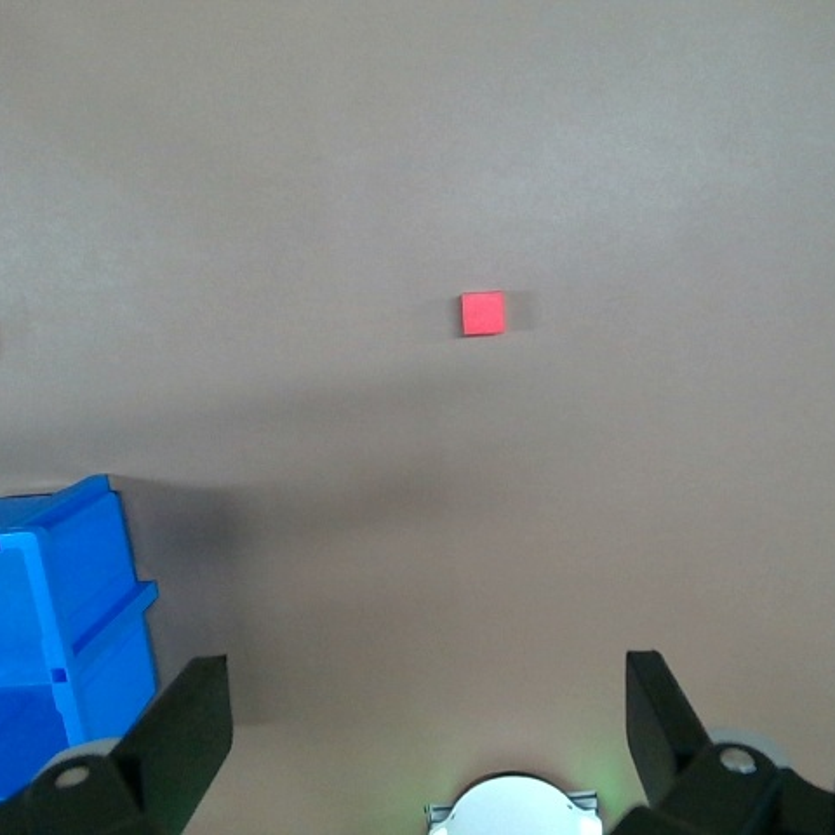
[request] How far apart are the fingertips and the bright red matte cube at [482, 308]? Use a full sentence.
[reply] The bright red matte cube at [482, 308] is located 44.3 cm from the end effector's fingertips.
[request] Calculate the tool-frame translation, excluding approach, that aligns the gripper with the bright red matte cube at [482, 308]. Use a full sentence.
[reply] The alignment correction needed for the bright red matte cube at [482, 308] in the gripper's own frame is 2.2 cm to the right and 10.6 cm up.
